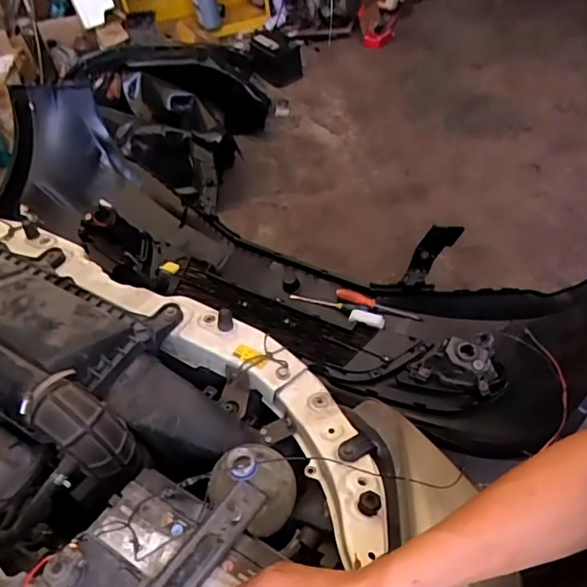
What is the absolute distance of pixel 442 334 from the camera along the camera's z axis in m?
1.37

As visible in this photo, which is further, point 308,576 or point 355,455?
point 355,455

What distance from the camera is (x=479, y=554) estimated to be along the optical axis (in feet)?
1.21

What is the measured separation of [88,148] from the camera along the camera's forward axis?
1.80 metres

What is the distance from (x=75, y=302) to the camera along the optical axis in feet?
2.53

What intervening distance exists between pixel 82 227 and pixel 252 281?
58.1 centimetres

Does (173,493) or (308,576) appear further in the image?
(173,493)

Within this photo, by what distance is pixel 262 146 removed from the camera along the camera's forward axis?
277.9 cm

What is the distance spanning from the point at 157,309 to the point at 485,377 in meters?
0.77

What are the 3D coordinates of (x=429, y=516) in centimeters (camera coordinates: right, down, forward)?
(14.6, 24.0, 52.3)

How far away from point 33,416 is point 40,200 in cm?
130.9

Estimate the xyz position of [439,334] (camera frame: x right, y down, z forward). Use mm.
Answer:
(395, 117, 1376)

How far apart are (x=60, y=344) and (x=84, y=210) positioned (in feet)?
4.00

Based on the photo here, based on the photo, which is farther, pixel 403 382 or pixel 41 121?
pixel 41 121

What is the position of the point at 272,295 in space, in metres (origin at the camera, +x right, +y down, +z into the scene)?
(-0.060, 0.014, 1.606)

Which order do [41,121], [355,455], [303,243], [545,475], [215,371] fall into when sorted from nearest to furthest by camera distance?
[545,475], [355,455], [215,371], [41,121], [303,243]

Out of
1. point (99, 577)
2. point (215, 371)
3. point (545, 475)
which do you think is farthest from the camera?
point (215, 371)

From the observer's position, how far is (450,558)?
370 millimetres

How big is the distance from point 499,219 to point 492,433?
1.14 meters

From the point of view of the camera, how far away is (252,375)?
0.74 m

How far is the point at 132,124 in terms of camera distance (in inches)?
92.12

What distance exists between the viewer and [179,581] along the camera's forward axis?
18.69 inches

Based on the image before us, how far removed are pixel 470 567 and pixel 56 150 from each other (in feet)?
5.78
